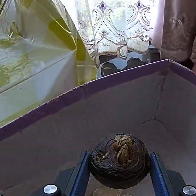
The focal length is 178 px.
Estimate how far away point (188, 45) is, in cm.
96.1
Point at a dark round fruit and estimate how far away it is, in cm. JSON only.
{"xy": [119, 163], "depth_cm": 10.7}
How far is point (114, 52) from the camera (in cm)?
107.1
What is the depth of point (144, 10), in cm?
89.0
